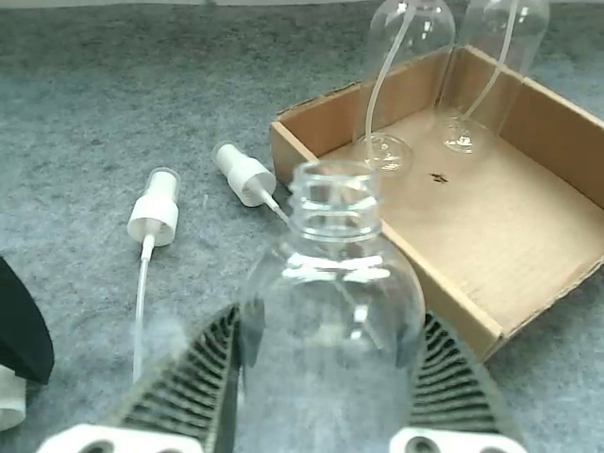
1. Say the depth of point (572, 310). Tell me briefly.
209 mm, roughly.
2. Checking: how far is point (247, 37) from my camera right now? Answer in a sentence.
It's 358 mm away.
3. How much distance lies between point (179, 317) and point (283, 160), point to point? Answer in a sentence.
I'd say 98 mm.
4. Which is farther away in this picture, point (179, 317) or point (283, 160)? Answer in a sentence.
The farther one is point (283, 160).
